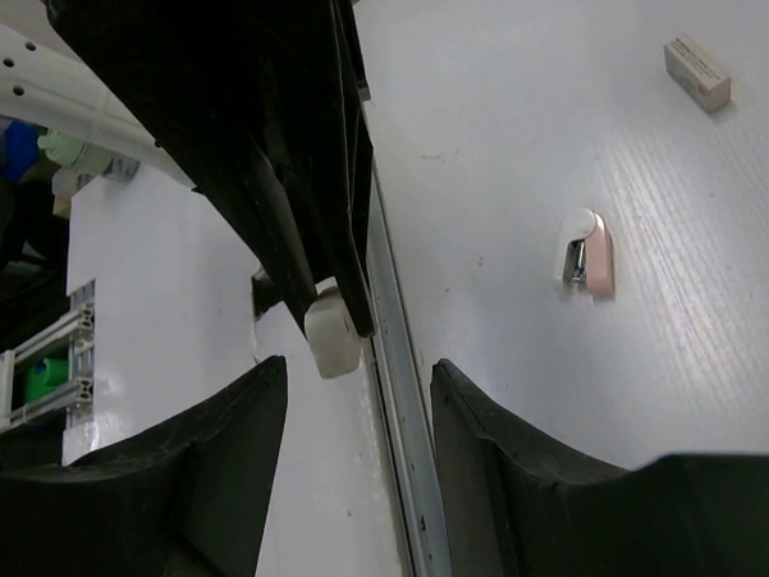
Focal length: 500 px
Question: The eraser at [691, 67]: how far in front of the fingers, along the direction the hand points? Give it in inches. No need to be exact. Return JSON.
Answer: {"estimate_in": 11}

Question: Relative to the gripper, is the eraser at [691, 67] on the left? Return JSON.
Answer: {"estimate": false}

